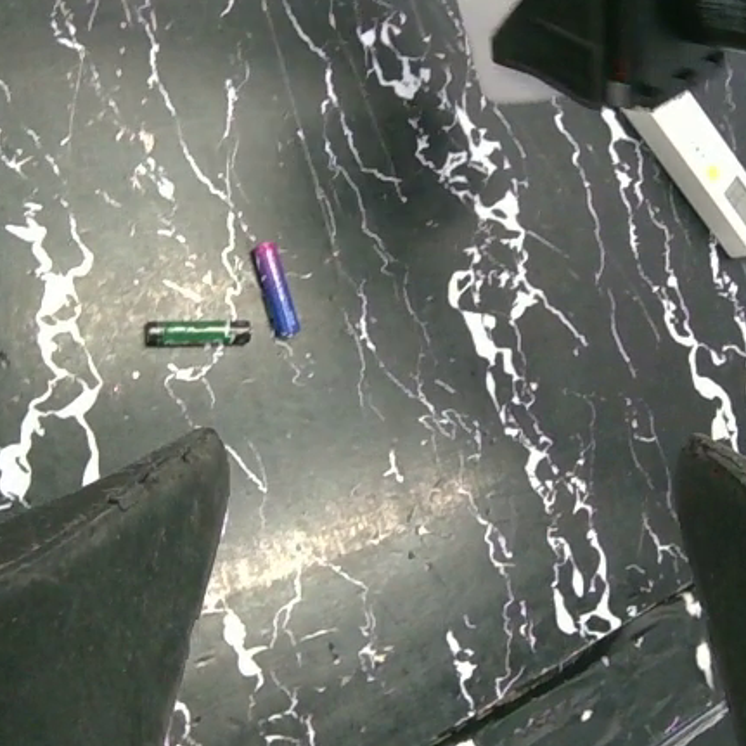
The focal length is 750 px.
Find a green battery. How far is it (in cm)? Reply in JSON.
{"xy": [165, 333], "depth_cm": 31.3}
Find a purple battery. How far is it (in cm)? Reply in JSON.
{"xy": [267, 255], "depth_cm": 33.6}
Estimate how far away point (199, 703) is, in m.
0.313
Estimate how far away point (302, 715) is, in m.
0.333
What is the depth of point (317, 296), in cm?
35.4
